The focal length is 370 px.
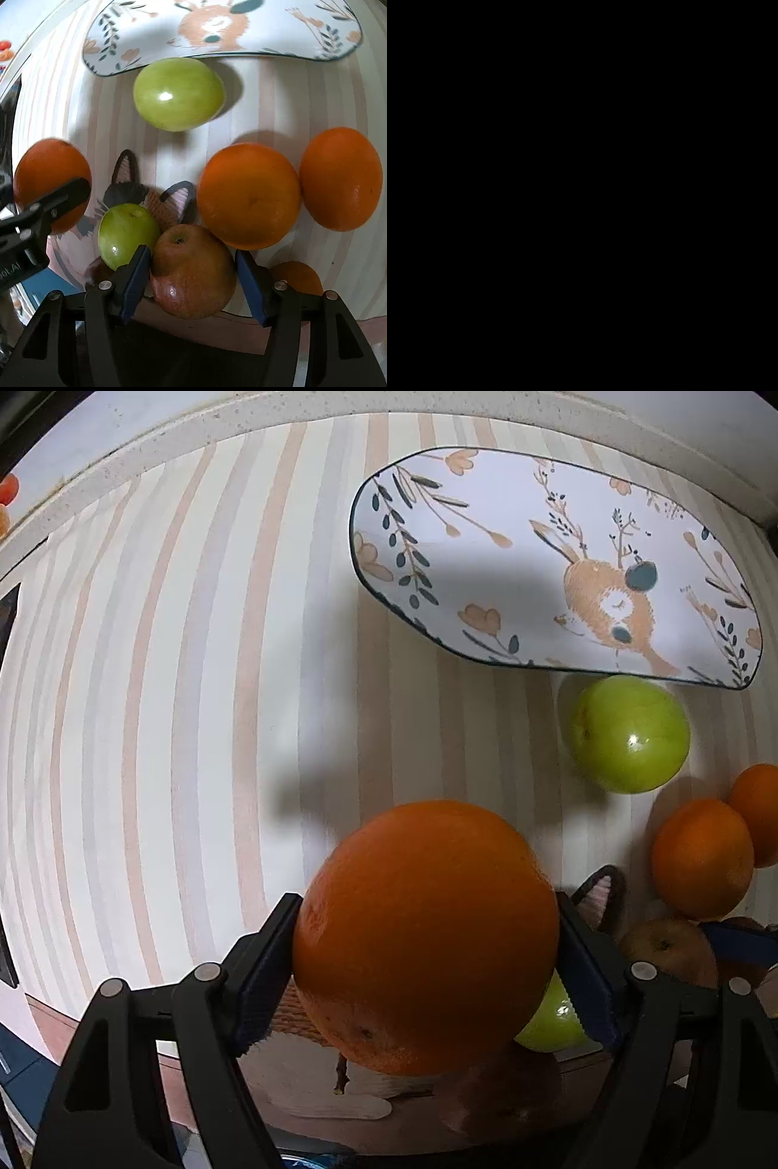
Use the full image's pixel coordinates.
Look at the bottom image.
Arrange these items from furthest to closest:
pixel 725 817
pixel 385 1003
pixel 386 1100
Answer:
pixel 386 1100, pixel 725 817, pixel 385 1003

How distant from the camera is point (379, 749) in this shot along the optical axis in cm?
16.3

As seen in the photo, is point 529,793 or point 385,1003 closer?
point 385,1003

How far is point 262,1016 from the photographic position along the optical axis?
0.233 ft

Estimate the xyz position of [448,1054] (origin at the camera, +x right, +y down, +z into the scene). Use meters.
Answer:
(0.013, 0.068, 0.071)

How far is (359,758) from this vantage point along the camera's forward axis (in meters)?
0.16

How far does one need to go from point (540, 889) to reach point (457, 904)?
0.02 m

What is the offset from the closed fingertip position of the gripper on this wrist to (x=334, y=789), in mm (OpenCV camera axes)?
(-36, -37, 35)

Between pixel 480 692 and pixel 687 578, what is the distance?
0.598ft

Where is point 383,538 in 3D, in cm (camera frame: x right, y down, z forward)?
(-0.5, -11.8, 15.1)

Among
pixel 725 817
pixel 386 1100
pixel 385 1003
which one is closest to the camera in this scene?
pixel 385 1003

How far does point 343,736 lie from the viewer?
164mm

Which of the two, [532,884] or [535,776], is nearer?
[532,884]

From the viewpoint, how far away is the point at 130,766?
16.7cm

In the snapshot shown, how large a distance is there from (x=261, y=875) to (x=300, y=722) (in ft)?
0.24

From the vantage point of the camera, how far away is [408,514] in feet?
0.52

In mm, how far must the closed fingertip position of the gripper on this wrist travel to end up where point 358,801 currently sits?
53

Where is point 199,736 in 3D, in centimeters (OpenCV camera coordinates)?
(-9.6, -2.2, 16.6)

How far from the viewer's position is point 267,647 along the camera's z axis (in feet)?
0.55

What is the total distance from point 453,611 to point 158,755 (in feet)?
0.54

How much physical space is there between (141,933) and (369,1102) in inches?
6.45

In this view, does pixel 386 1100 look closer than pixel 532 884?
No

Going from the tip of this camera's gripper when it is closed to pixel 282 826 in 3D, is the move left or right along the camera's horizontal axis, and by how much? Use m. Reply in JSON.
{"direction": "left", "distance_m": 0.061}

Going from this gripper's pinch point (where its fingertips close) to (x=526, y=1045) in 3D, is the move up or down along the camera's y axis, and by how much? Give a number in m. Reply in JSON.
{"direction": "down", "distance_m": 0.074}

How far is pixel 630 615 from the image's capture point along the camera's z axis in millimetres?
157

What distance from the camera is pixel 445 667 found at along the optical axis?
0.540ft

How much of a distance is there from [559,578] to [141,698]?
0.24 metres
